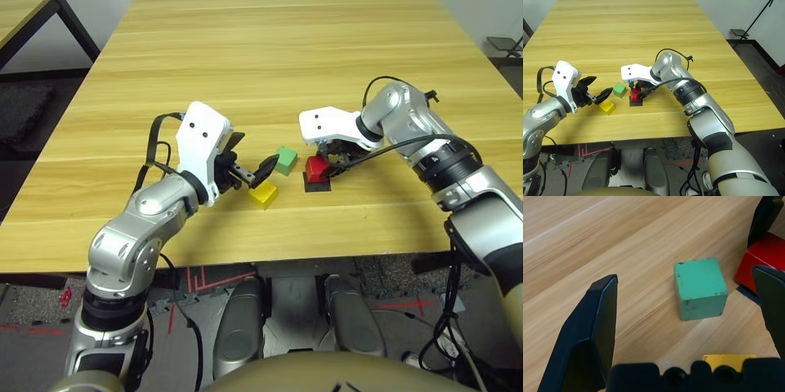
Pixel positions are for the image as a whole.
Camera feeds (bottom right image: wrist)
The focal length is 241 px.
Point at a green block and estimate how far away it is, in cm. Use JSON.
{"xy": [700, 288], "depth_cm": 20.2}
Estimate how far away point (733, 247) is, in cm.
27.8
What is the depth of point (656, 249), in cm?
28.5
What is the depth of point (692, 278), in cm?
20.9
